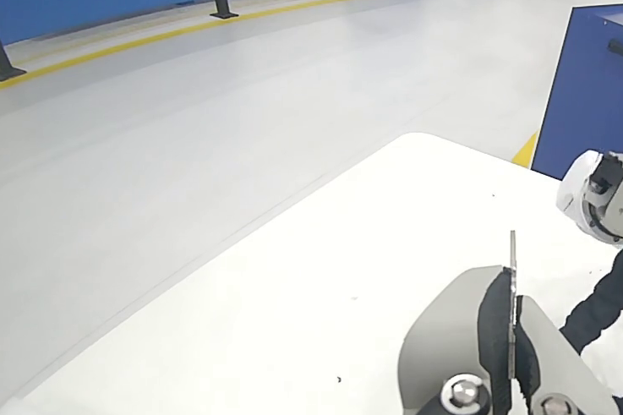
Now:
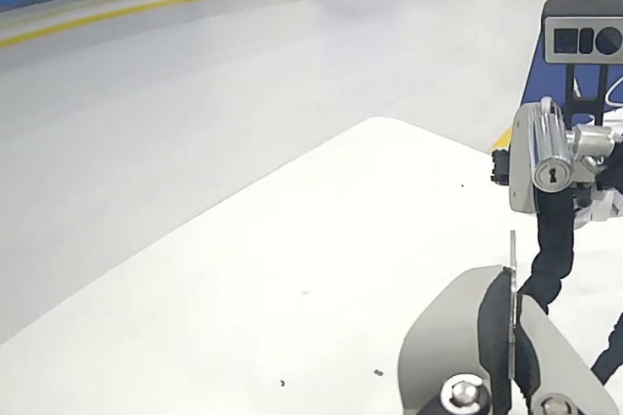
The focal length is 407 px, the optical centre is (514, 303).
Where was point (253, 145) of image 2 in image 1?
[290, 160]
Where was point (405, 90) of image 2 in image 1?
[431, 102]
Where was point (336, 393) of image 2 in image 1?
[386, 389]
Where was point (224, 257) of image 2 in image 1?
[281, 267]
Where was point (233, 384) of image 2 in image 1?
[296, 380]
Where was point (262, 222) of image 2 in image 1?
[313, 235]
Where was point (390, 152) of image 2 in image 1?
[424, 166]
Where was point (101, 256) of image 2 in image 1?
[154, 267]
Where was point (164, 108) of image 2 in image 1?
[206, 127]
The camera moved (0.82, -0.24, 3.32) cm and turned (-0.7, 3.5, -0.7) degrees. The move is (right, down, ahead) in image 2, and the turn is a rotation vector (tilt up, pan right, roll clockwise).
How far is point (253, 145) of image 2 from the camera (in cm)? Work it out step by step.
Match in image 1: (290, 160)
Lens distortion: too large to triangulate
Depth ≈ 162.3 cm
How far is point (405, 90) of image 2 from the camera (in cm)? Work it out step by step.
Match in image 1: (431, 102)
Lens distortion: small
Corrected for the turn = (431, 102) rotated by (0.7, -3.5, 0.7) degrees = (407, 92)
Parallax in x = 407 − 405 = 2 px, too small to triangulate
Depth ≈ 231.7 cm
